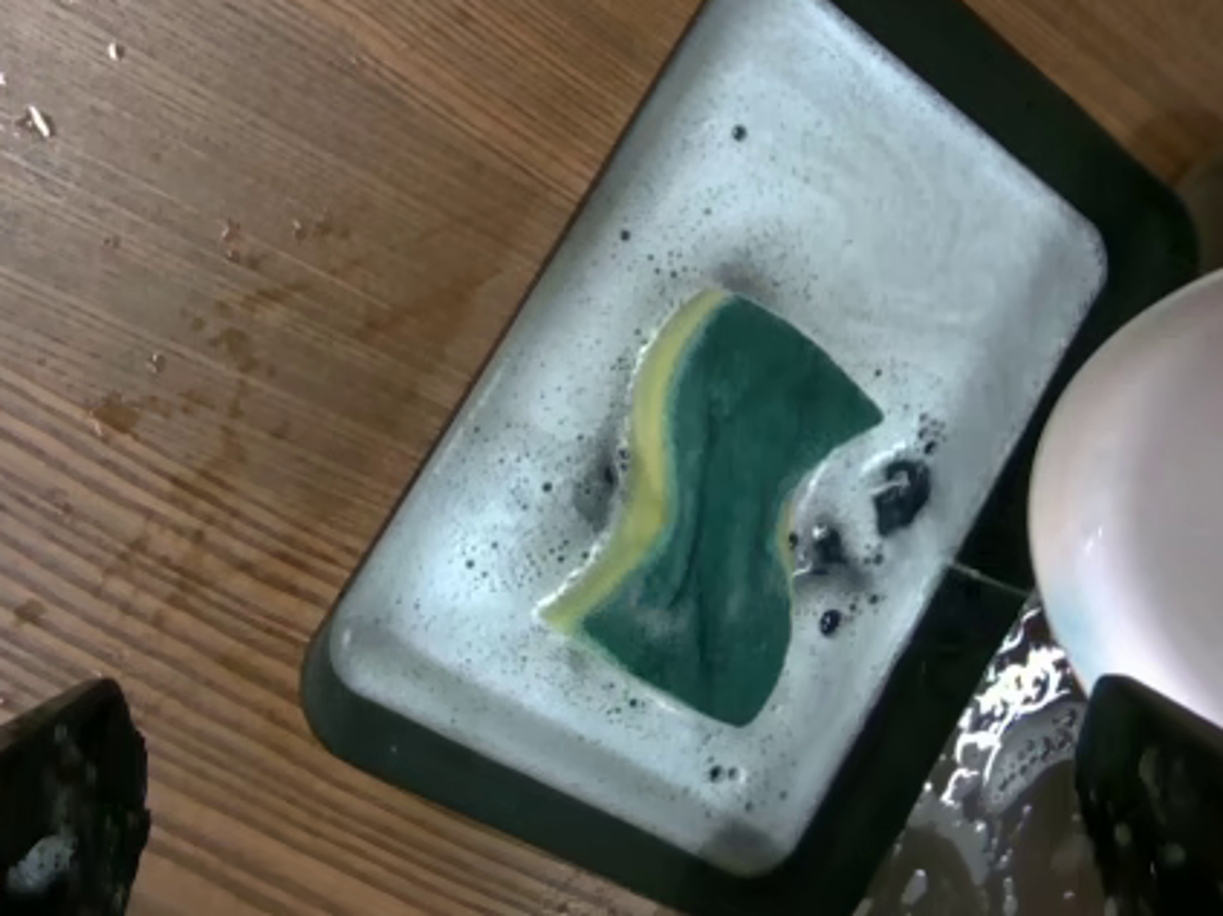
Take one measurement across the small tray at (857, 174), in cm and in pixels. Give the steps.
Real size: about 30.5 cm
Opposite edges: (538, 846), (1019, 60)
Size in the image = sqrt((1019 - 538)^2 + (846 - 60)^2) = 921 px
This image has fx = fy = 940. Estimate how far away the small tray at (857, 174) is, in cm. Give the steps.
Distance = focal length * real size / size in the image = 940 * 30.5 / 921 = 31.1 cm
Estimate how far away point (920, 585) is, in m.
0.32
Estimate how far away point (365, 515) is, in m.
0.28
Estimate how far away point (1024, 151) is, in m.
0.32
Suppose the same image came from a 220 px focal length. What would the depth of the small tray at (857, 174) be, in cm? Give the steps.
Distance = focal length * real size / size in the image = 220 * 30.5 / 921 = 7.3 cm
